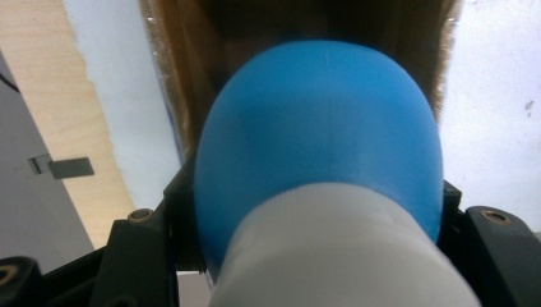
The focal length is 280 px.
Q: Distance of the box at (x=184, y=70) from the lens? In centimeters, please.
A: 10.3
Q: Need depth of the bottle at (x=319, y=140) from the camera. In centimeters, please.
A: 7.6
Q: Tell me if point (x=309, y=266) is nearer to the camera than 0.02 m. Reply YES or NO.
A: NO
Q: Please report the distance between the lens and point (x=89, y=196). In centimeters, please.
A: 30.7
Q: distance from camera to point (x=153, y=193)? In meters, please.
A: 0.287
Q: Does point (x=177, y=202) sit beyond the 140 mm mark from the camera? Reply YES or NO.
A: NO
